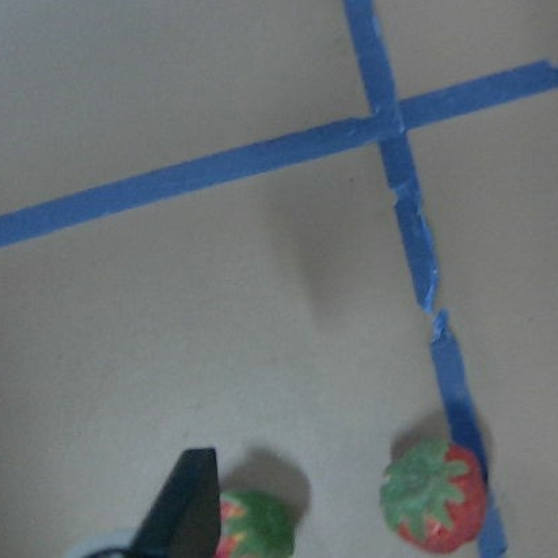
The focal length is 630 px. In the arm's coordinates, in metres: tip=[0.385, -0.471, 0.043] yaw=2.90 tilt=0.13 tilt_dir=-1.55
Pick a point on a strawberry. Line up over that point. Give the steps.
Strawberry: pixel (432, 493)
Where the gripper would land: (401, 411)
Offset right in the image ≈ 0.007 m
Offset up in the image ≈ -0.018 m
Image right, in the arm's axes = (cos(yaw), sin(yaw)) = (cos(2.90), sin(2.90)) = (-0.971, 0.239)
Image up, in the arm's axes = (-sin(yaw), cos(yaw)) = (-0.239, -0.971)
Move = offset right × image right + offset up × image up = 0.007 × (-0.971, 0.239) + (-0.018) × (-0.239, -0.971) = (-0.002, 0.019) m
New position = tip + move = (0.385, -0.471) + (-0.002, 0.019) = (0.383, -0.452) m
Distance to move = √((-0.002)² + 0.019²) = 0.019 m
Lined up to begin with (within 0.02 m)? 0.019 < 0.02, so yes
